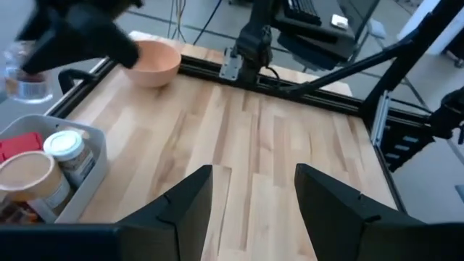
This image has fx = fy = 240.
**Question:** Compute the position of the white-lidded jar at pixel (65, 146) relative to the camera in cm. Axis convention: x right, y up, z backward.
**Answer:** (-22.9, -1.8, -31.6)

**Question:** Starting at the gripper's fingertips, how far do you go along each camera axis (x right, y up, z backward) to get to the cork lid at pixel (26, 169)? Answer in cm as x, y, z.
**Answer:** (-26.1, -2.5, -17.1)

